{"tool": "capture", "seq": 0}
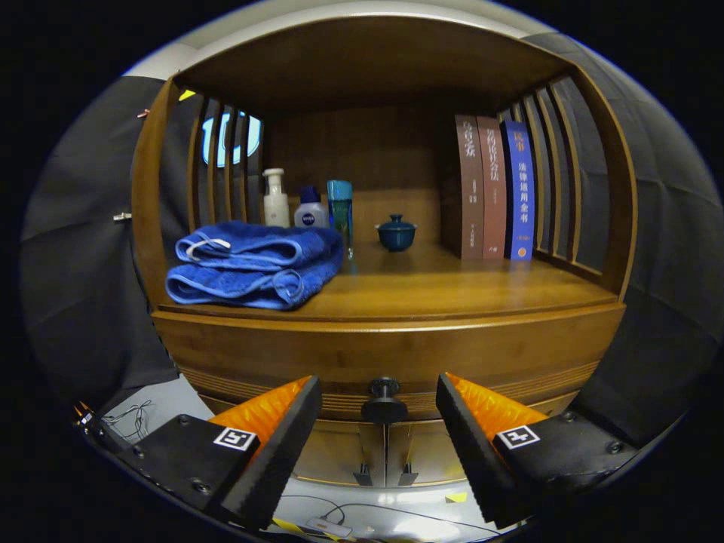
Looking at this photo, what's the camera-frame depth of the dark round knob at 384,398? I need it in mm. 173 mm
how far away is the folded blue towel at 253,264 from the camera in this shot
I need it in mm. 215 mm
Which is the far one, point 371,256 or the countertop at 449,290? Point 371,256
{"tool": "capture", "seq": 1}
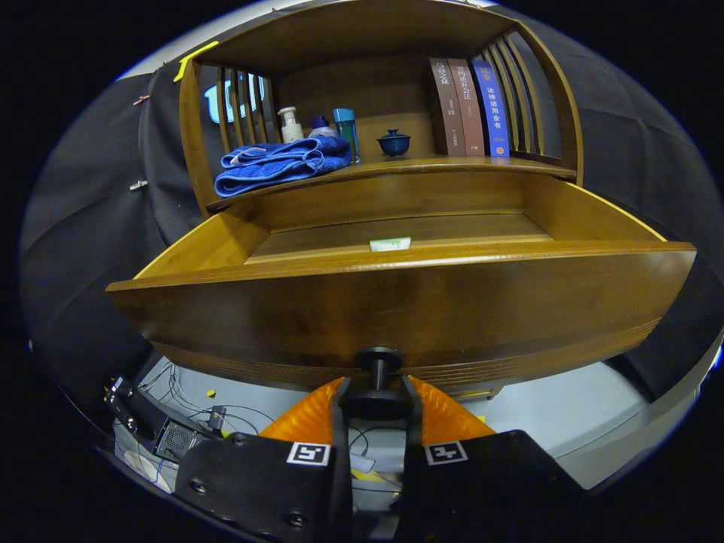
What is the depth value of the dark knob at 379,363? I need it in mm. 128 mm
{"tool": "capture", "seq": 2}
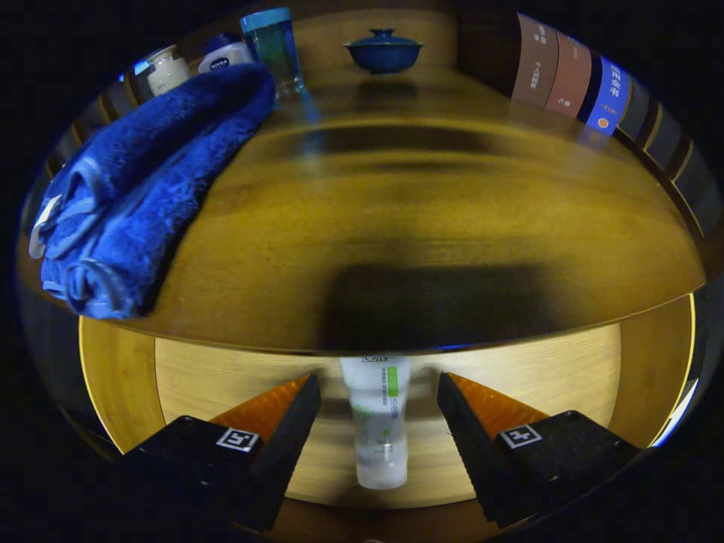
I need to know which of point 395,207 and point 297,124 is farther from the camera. Point 297,124
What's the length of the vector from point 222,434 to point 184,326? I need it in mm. 47 mm
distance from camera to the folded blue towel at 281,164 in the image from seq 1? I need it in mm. 281 mm
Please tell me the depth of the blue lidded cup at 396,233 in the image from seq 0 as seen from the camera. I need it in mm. 398 mm
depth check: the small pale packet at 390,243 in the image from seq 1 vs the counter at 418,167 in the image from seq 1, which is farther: The small pale packet
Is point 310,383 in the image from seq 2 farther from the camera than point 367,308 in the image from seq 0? No
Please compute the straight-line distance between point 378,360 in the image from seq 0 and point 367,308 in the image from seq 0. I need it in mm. 52 mm
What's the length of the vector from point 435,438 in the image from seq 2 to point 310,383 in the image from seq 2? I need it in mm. 109 mm
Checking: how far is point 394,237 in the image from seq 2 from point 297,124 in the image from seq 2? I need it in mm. 104 mm
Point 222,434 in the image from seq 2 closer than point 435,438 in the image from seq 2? Yes
